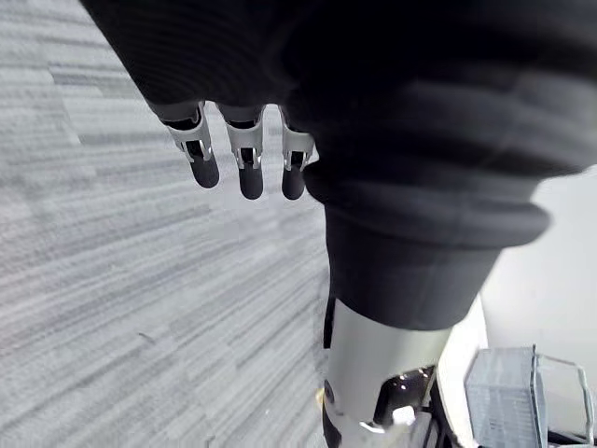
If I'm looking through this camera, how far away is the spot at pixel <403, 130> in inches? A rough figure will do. ~2 inches
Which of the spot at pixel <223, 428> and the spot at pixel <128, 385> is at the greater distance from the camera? The spot at pixel <223, 428>
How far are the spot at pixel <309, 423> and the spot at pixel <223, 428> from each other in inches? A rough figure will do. ~13 inches
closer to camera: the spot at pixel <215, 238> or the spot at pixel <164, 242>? The spot at pixel <164, 242>
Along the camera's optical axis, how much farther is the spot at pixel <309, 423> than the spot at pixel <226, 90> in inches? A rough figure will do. ~33 inches
